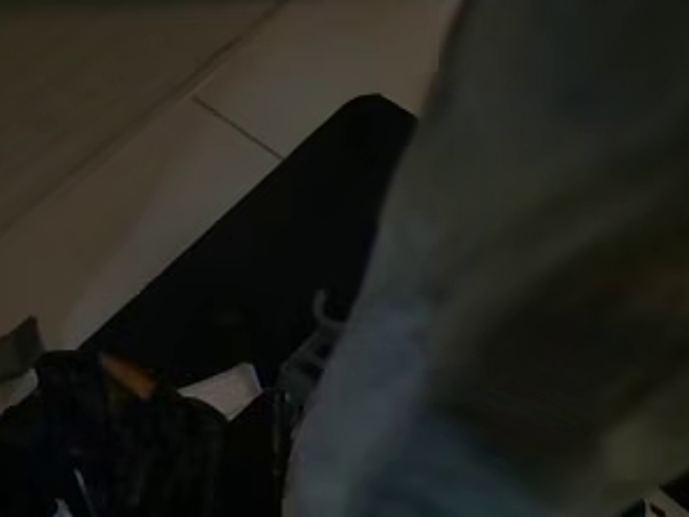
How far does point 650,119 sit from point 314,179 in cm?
68.5

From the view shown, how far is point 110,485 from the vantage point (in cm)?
51.4

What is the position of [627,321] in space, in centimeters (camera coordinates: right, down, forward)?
(1.5, 0.3, 5.2)

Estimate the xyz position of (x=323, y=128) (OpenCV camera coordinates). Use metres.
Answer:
(-0.018, -0.102, 0.757)

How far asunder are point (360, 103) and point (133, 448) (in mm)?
367

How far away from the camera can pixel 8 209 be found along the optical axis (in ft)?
2.30

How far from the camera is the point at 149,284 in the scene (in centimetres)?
67.9

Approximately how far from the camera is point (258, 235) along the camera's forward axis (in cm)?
70.3

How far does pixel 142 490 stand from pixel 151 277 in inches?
8.14

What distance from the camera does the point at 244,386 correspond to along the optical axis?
62.2 cm

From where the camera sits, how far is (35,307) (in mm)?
658

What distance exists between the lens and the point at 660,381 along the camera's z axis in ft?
0.17

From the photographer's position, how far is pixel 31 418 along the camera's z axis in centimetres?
55.9

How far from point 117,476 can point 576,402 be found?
49.4cm

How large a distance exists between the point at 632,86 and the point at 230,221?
2.195 feet

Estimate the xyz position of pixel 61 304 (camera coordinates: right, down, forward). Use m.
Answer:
(-0.205, 0.034, 0.662)

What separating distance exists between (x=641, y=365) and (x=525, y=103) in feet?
0.05

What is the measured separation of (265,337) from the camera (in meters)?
0.66
